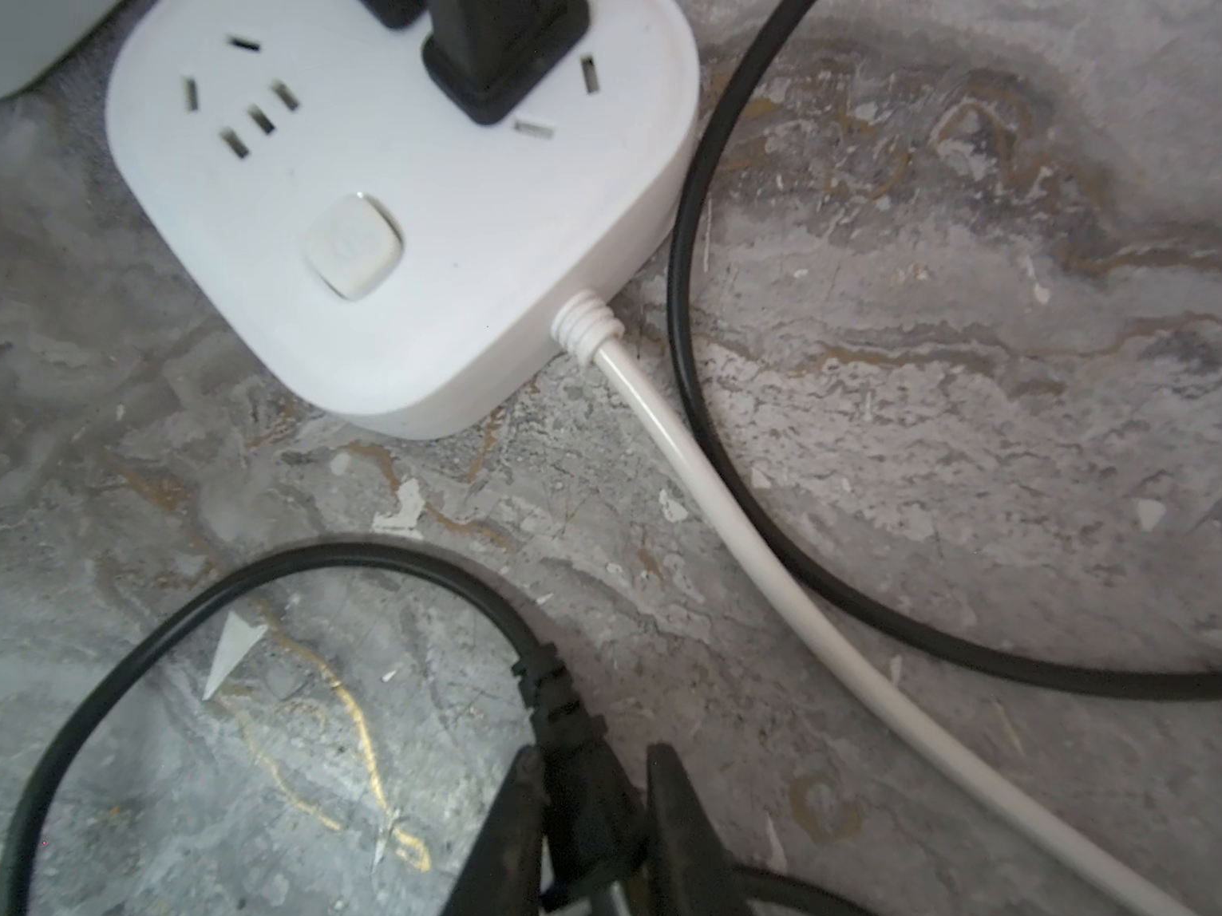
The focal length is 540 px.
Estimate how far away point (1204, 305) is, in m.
0.11
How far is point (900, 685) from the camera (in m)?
0.11
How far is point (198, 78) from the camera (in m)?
0.10
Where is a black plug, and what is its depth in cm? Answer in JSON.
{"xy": [495, 45], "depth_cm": 8.8}
